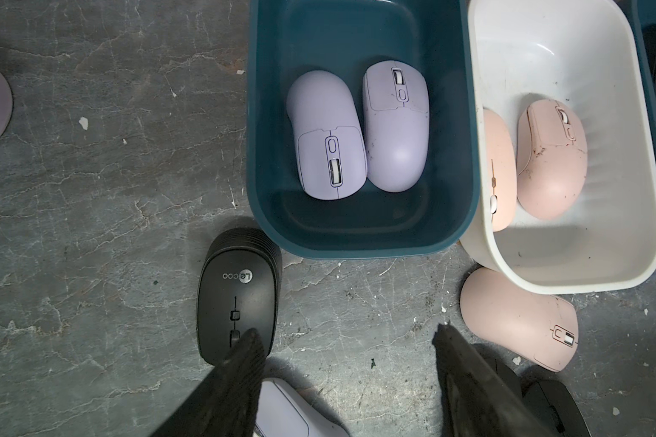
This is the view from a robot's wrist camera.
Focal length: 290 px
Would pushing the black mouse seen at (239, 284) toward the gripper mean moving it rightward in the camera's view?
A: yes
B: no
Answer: A
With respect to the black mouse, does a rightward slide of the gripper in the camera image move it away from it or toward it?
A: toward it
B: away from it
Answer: B
